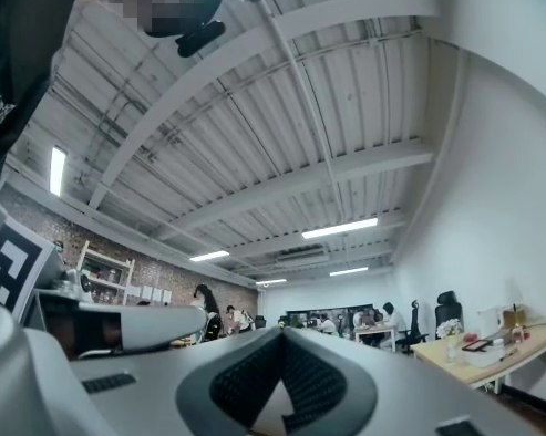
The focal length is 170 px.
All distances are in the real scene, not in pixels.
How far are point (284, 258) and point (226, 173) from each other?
305.2cm

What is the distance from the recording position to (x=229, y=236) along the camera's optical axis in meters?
3.959

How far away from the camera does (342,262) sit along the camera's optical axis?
15.437 feet

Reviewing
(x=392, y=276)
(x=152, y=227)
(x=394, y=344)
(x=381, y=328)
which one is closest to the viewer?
(x=394, y=344)

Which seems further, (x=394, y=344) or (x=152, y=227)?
(x=152, y=227)

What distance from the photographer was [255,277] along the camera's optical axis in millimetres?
5349

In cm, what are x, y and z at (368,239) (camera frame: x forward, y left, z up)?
(417.2, -264.5, -55.2)

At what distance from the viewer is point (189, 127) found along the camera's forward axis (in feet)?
5.723

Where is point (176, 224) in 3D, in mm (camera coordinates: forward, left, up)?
(3175, 1971, -86)

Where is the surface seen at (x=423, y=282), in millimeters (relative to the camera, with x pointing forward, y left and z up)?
(2353, -2931, -1176)

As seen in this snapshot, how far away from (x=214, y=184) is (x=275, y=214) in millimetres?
1252

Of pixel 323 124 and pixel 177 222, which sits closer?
pixel 323 124

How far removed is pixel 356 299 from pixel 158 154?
224.57 inches

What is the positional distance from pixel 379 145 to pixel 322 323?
4714 millimetres

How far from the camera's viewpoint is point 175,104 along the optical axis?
1267 millimetres

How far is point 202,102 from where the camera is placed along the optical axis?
1520mm

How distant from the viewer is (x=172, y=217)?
3.251 m

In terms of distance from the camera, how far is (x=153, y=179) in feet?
7.719

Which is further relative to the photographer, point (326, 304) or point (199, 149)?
point (326, 304)

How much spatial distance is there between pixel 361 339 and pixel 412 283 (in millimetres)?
1883

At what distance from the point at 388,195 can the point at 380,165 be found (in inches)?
48.54

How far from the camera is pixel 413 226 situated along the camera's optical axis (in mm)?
2638

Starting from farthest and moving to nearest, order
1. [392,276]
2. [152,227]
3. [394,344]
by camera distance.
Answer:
1. [392,276]
2. [152,227]
3. [394,344]
